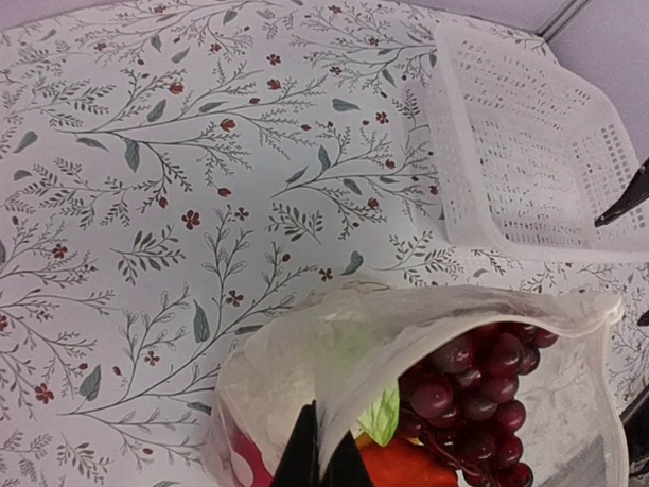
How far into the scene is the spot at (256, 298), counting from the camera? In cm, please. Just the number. 29.8
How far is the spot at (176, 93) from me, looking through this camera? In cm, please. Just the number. 33.2
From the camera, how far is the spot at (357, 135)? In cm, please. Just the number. 37.3
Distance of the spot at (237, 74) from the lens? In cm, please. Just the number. 35.6
